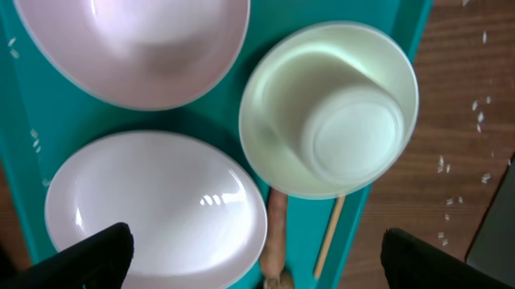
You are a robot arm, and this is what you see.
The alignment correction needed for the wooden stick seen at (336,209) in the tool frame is 7.8 cm to the right and 9.9 cm down.
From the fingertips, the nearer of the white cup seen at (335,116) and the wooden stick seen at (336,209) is the white cup.
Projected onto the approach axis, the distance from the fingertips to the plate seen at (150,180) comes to 12.1 cm.
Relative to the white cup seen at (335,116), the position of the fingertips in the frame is lower.
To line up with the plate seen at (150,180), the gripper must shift left.
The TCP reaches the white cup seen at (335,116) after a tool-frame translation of 3.8 cm to the right, 2.9 cm up and 5.0 cm forward.
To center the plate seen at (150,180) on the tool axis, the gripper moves 9.4 cm to the left and 5.6 cm down.
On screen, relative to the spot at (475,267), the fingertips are higher.
